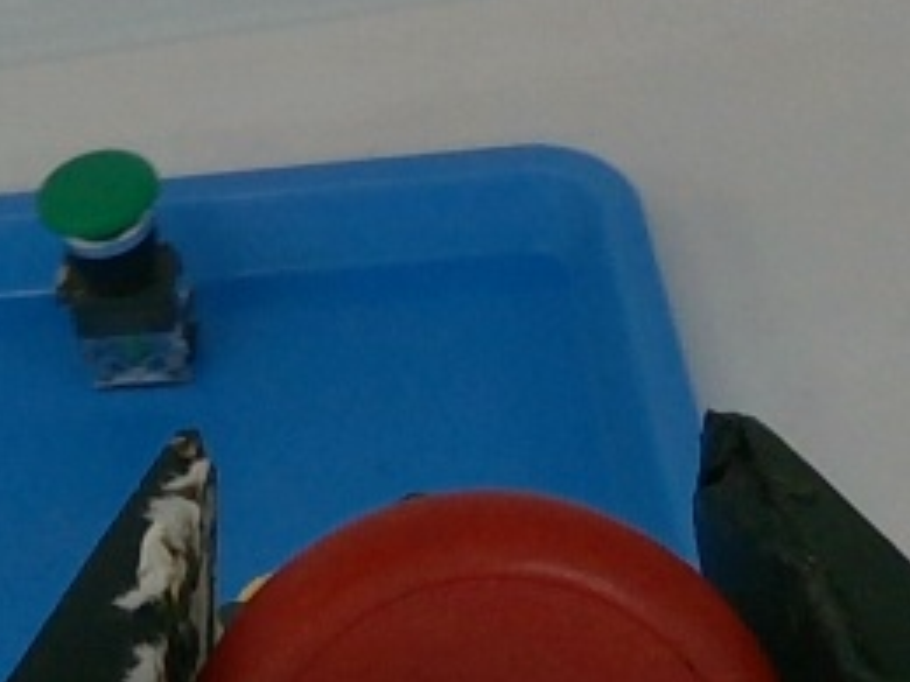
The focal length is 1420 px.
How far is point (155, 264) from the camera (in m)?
0.439
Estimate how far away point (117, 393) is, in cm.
45.6
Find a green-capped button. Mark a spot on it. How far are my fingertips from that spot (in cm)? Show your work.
Where the fingertips would meet: pixel (467, 489), depth ≈ 10.0 cm
Green-capped button: pixel (103, 190), depth ≈ 42.1 cm
Forward = object depth − fingertip depth = 42.1 − 10.0 = 32.1 cm
Right of the fingertips ≈ -8.0 cm
Down from the fingertips ≈ -1.7 cm
Distance = √(forward² + right² + down²) = √(32.1² + (-8.0)² + (-1.7)²) = 33.1 cm
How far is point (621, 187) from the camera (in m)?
0.465
